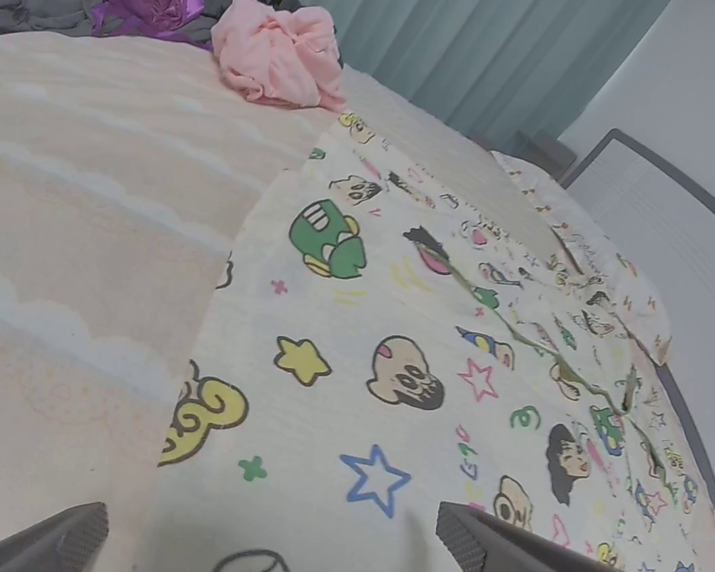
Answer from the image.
In the comparison between the surface at column 248, row 124 and the surface at column 363, row 146, the closer to the camera is the surface at column 248, row 124.
Going straight from the surface at column 248, row 124 to the surface at column 363, row 146 covers 14.1 cm.
The photo places the surface at column 392, row 377 at a depth of 14.7 cm.
